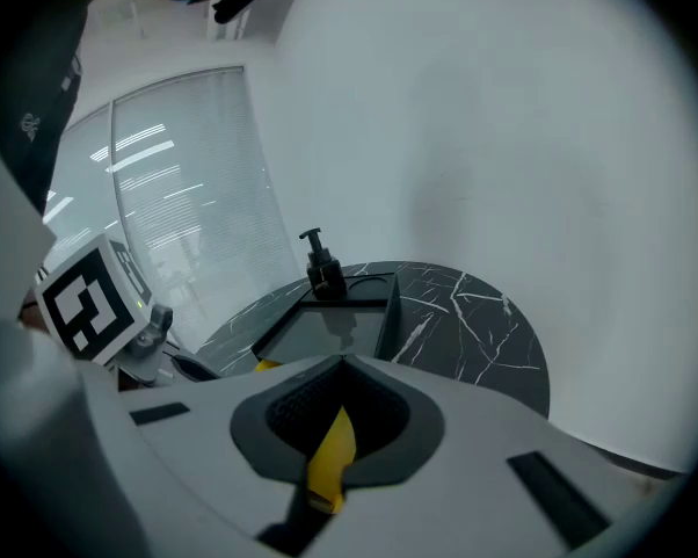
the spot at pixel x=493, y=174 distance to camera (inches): 14.1
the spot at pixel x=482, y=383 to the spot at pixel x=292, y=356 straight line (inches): 10.7
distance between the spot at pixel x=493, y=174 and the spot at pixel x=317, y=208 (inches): 33.6
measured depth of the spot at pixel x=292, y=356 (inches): 9.7
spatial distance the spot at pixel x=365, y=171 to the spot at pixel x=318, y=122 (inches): 15.8
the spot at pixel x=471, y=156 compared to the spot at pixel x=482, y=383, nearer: spot at pixel x=482, y=383
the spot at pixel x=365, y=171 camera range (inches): 26.4
